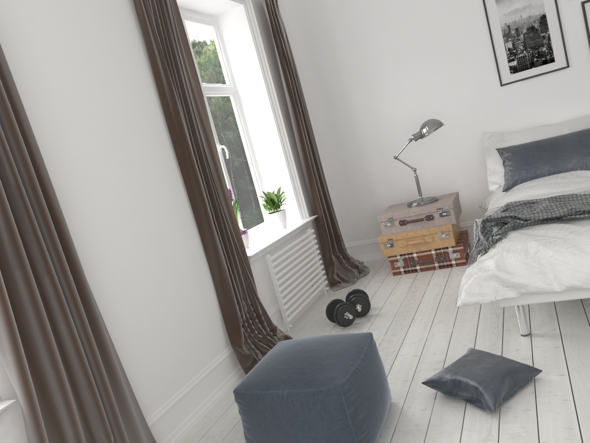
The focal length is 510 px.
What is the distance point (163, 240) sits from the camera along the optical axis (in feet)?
9.36

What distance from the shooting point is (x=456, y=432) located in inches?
82.5

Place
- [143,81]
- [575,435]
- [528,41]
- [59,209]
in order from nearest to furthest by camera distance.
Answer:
[575,435], [59,209], [143,81], [528,41]

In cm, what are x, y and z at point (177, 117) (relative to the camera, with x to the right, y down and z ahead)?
(-70, -62, 305)

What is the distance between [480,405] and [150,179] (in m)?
2.01

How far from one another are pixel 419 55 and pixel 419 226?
162cm

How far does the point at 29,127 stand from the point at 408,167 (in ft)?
12.0

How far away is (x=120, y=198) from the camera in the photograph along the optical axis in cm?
262

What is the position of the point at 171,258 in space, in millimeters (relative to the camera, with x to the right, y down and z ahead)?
(-697, 210, 2882)

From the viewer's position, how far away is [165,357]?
8.84ft

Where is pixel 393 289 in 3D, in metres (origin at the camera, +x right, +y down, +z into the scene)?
(0.81, 0.55, 4.17)

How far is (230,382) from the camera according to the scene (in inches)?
123

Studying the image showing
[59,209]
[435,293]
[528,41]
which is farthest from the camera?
[528,41]

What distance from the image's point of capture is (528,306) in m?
3.15

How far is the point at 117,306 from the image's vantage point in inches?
97.0

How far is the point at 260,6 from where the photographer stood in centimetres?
463

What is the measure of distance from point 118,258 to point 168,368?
0.65 meters

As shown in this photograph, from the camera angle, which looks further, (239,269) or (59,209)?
(239,269)

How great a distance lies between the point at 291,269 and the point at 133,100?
1.93 meters

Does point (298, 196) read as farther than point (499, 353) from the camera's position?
Yes

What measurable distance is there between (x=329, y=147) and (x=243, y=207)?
133 centimetres

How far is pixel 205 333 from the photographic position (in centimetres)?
303

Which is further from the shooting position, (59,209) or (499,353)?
(499,353)
